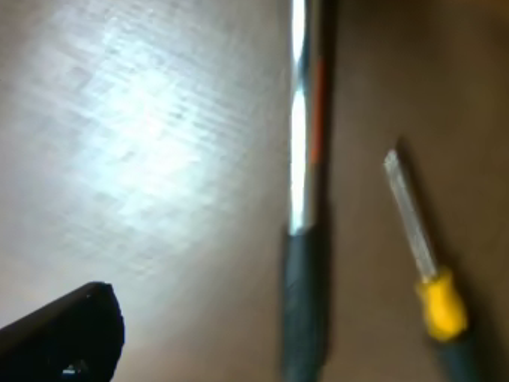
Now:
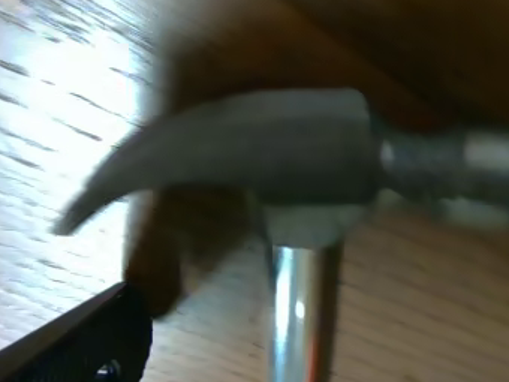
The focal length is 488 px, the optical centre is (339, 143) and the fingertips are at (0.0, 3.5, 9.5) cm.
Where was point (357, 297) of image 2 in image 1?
[351, 51]
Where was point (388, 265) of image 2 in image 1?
[372, 24]
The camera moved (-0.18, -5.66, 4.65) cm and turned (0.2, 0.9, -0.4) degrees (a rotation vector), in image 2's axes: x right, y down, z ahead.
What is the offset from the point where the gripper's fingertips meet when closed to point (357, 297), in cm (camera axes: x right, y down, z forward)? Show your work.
Match in image 1: (351, 51)
Lens distortion: small
With the camera's turn undone = (351, 51) rotated by (-0.2, -0.9, 0.4) degrees = (344, 53)
Shift in y = 53 - 297 = -244 px
Pixels from centre = 53 - 143 = -90 px
Depth = (focal length · move down - pixels from centre · move ahead) / shift = (488 · (-5.66) - (-90) · 4.65) / (-244) = (-2762.08 - (-418.5)) / (-244) = -2343.58 / (-244) = 9.6 cm
Right of the camera = (x - centre x) · depth / focal length = (357 - 339) · 9.6 / 488 = 0.4 cm
Down from the camera = (y - centre y) · depth / focal length = (297 - 143) · 9.6 / 488 = 3.0 cm
Offset = (right, down, depth) - fingertips = (0.4, 3.0, 9.6) - (0.0, 3.5, 9.5) = (0.4, -0.5, 0.1) cm
Would closing now pinch that exact spot? yes
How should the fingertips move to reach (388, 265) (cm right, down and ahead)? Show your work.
Match in image 1: (372, 24)
Lens distortion: small
With the camera's turn undone = (372, 24) rotated by (-0.2, -0.9, 0.4) degrees = (365, 26)
Shift in y = 26 - 265 = -239 px
Pixels from centre = 26 - 143 = -117 px
Depth = (focal length · move down - pixels from centre · move ahead) / shift = (488 · (-5.66) - (-117) · 4.65) / (-239) = (-2762.08 - (-544.05)) / (-239) = -2218.03 / (-239) = 9.3 cm
Right of the camera = (x - centre x) · depth / focal length = (388 - 339) · 9.3 / 488 = 0.9 cm
Down from the camera = (y - centre y) · depth / focal length = (265 - 143) · 9.3 / 488 = 2.3 cm
Offset = (right, down, depth) - fingertips = (0.9, 2.3, 9.3) - (0.0, 3.5, 9.5) = (0.9, -1.2, -0.2) cm
Would closing now pinch that exact spot? maybe
